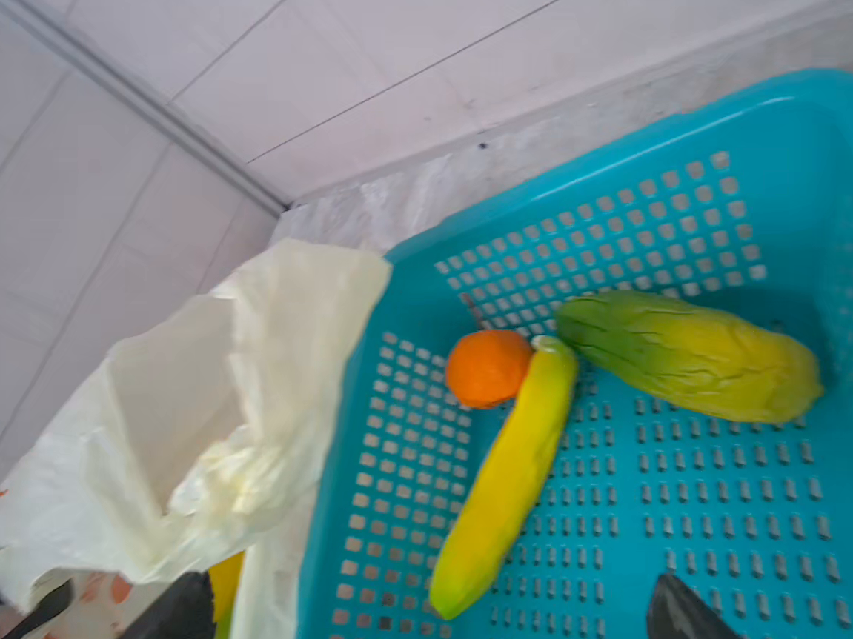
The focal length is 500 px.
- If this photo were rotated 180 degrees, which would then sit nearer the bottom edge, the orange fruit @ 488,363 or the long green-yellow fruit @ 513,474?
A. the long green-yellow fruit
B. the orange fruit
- B. the orange fruit
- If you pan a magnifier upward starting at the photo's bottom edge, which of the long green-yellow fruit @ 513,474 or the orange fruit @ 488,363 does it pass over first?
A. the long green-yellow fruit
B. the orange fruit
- A. the long green-yellow fruit
